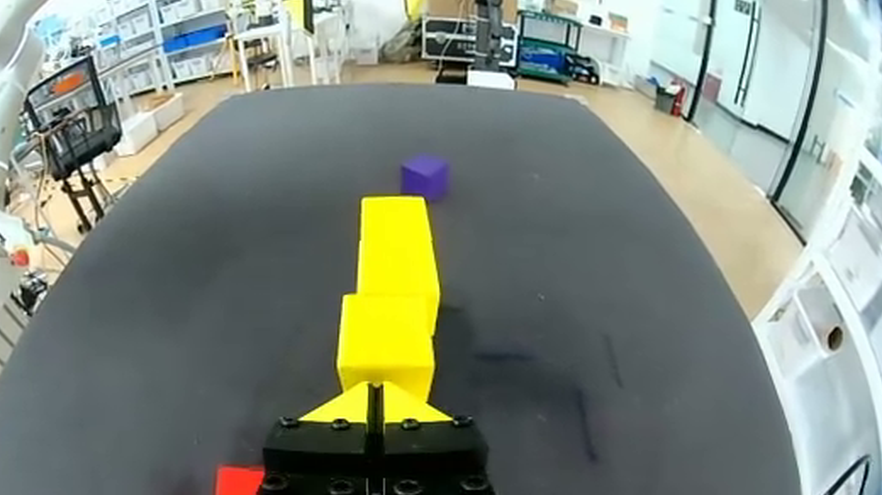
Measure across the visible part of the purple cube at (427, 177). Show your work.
Real size ≈ 4.0 cm
Opposite edges: (402, 177), (446, 177)
Apparent size = 446 - 402 = 44 px
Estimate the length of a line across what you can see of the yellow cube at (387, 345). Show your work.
Real size ≈ 3.0 cm
Opposite edges: (338, 341), (431, 349)
Apparent size = sqrt((431 - 338)^2 + (349 - 341)^2) = 93 px
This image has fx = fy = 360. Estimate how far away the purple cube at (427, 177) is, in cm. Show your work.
Depth = focal length * real size / apparent size = 360 * 4.0 / 44 = 32.7 cm
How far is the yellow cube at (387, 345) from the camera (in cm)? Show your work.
Depth = focal length * real size / apparent size = 360 * 3.0 / 93 = 11.6 cm
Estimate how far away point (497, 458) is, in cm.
15.8
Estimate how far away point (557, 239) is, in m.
0.28
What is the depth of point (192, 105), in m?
2.94
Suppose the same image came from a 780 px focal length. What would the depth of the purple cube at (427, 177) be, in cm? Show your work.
Depth = focal length * real size / apparent size = 780 * 4.0 / 44 = 70.9 cm
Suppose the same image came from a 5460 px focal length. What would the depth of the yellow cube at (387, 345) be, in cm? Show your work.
Depth = focal length * real size / apparent size = 5460 * 3.0 / 93 = 176.1 cm
